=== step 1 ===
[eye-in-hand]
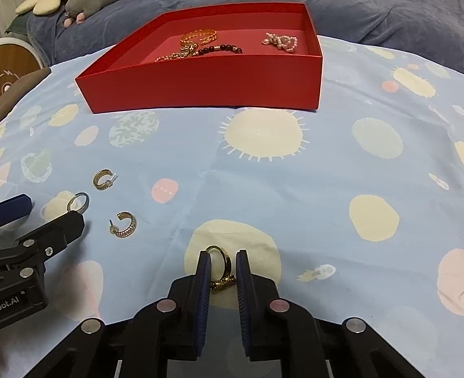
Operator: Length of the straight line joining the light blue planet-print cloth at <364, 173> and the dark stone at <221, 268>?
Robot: 0.114 m
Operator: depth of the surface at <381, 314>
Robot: 0.099 m
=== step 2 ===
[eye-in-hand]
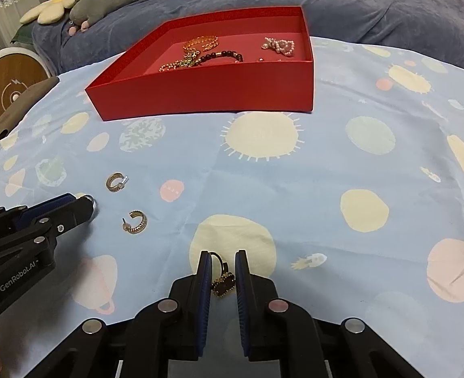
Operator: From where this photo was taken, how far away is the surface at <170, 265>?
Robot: 0.144 m
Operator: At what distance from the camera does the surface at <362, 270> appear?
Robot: 0.123 m
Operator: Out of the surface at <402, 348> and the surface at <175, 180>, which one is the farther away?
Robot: the surface at <175, 180>
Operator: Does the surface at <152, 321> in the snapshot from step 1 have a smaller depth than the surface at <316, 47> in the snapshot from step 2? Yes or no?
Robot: yes
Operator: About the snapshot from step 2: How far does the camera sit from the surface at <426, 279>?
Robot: 0.109 m
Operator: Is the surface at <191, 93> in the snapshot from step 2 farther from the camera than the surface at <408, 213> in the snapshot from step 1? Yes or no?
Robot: yes
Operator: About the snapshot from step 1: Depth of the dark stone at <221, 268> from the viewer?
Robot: 0.127 m
